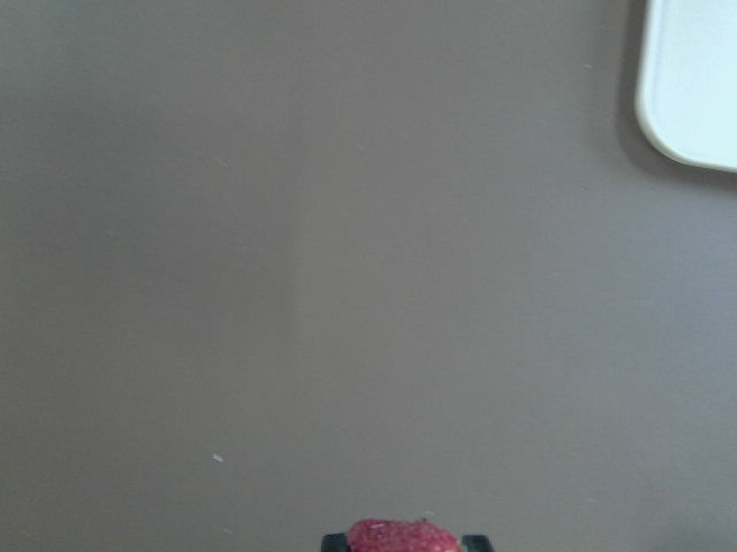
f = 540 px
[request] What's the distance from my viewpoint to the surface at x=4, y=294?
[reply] 26.5 cm
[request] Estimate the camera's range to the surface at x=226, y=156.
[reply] 28.1 cm
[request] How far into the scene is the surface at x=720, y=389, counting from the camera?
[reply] 29.6 cm
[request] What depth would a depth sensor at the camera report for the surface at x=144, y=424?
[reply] 26.7 cm
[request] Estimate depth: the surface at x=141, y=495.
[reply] 26.5 cm
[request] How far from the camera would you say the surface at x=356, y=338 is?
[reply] 28.0 cm
